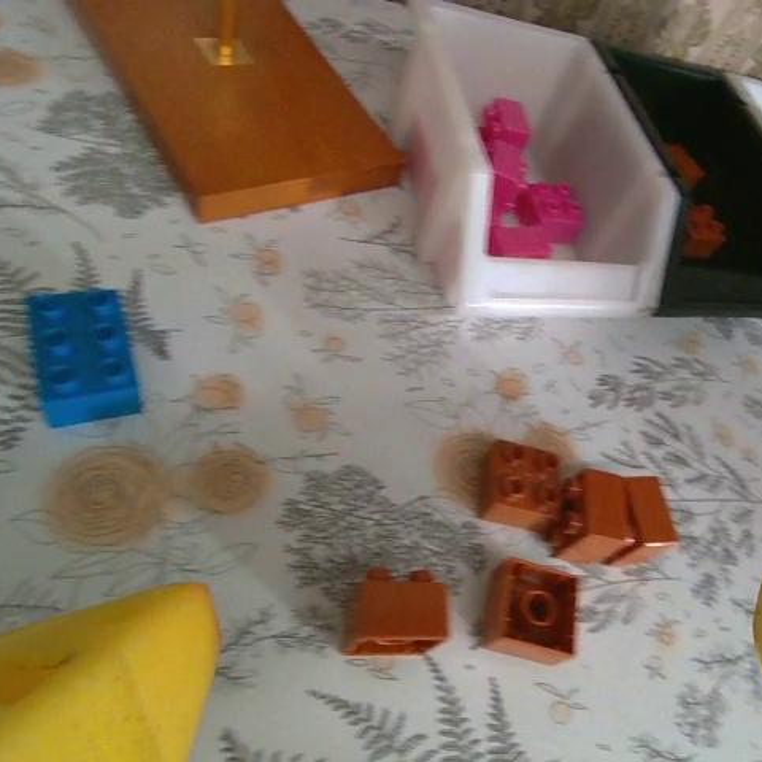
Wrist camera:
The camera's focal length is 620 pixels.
Operator: Using pixel coordinates with the origin at the top-left corner, does the orange lego located at [529, 623] have a smaller x value than the blue lego located at [81, 348]?
Robot: no
Operator: Were the orange lego located at [529, 623] swapped with the blue lego located at [81, 348], would the orange lego located at [529, 623] move toward the right side of the frame?
Robot: no
Operator: Turn the image upside down: which of the blue lego located at [81, 348] or the orange lego located at [529, 623] would now appear higher?
Robot: the orange lego
